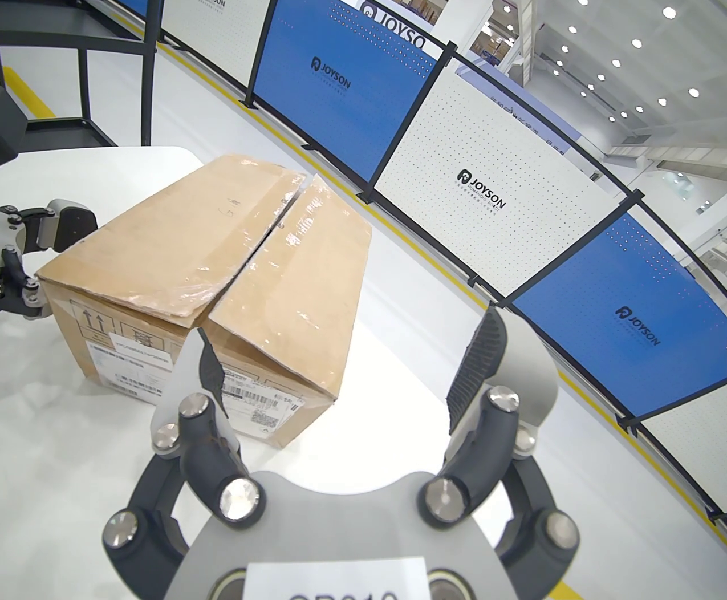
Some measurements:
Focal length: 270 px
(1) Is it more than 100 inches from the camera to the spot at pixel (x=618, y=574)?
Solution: No
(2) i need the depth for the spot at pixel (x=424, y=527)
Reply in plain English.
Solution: Its depth is about 2.2 inches.
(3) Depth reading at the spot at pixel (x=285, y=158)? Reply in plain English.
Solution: Approximately 85.9 inches.
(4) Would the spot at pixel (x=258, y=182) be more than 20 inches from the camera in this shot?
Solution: No
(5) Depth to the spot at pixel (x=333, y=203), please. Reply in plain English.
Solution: Approximately 15.3 inches.
